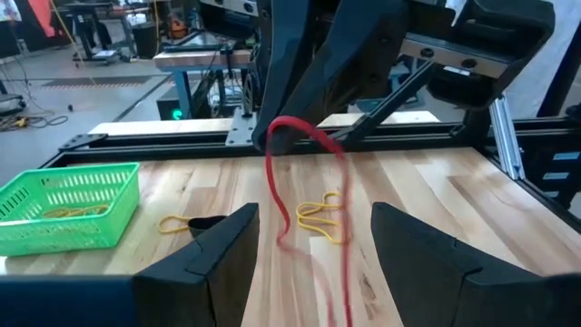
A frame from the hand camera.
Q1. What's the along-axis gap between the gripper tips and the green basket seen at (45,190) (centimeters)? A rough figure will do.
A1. 26

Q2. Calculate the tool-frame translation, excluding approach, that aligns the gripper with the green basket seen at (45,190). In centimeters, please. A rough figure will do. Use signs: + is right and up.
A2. -35, -11

